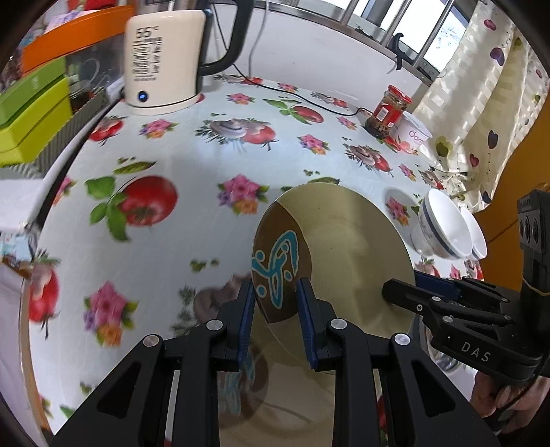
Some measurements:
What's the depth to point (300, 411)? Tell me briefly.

Its depth is about 0.128 m.

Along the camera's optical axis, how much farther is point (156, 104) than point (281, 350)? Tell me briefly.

Point (156, 104) sits 0.099 m further back.

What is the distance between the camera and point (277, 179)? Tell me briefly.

Depth: 0.254 m.

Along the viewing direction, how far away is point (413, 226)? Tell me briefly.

Looks like 0.295 m.

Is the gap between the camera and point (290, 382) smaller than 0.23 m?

yes

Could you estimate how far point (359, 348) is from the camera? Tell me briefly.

The camera is 0.061 m from point (359, 348).

